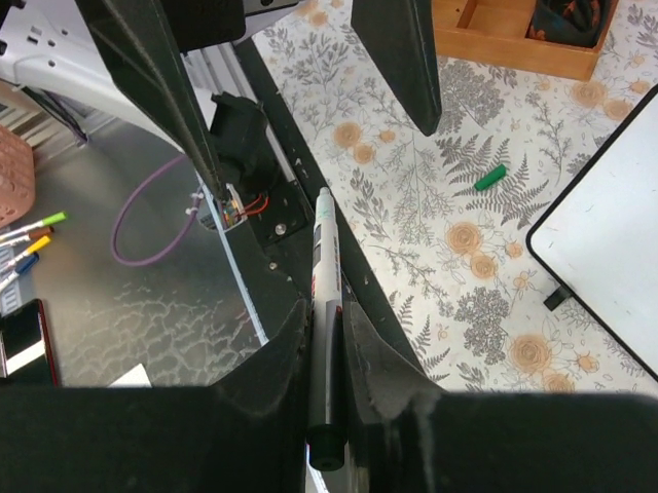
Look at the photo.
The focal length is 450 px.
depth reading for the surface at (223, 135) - 49.2 centimeters
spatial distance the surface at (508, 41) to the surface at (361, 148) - 22.0 centimeters
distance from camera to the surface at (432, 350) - 49.7 centimeters
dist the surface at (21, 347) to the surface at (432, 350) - 59.0 centimeters
